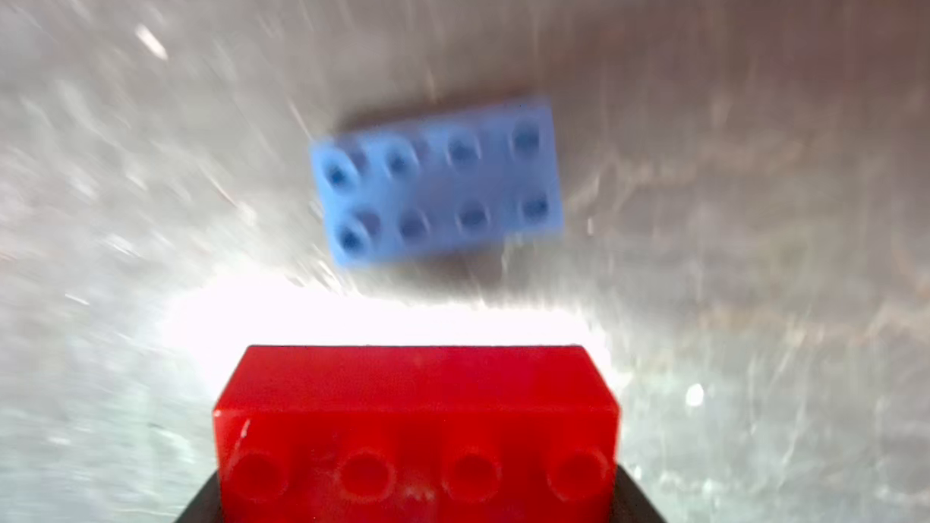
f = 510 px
Reading the picture upward from its lower edge, which comes last, the blue brick at x=442, y=183 or the red lego brick at x=407, y=461?
=> The blue brick
If depth keying removed only the more distant of the red lego brick at x=407, y=461 and the blue brick at x=442, y=183, would the blue brick at x=442, y=183 stay in the picture?
=> No
